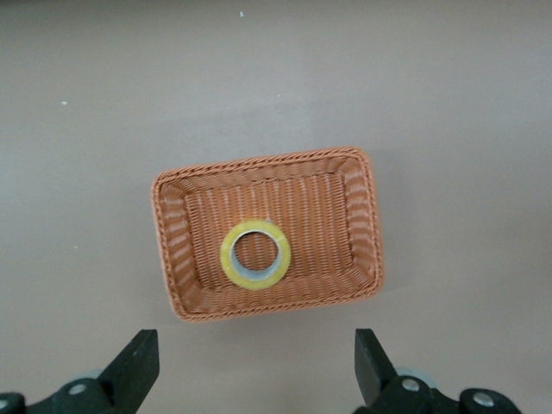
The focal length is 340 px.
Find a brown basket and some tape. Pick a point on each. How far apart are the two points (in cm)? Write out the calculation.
Brown basket: at (316, 194), depth ≈ 58.1 cm
Tape: at (246, 278), depth ≈ 53.9 cm
Difference in the image plane ≈ 18.1 cm
Depth difference = 58.1 - 53.9 = 4.2 cm
Total distance = sqrt(difference in the image plane^2 + depth difference^2) = sqrt(18.1^2 + 4.2^2) = 18.6 cm
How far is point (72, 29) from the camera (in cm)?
55.2
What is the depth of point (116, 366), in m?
0.12
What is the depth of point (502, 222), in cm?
59.5
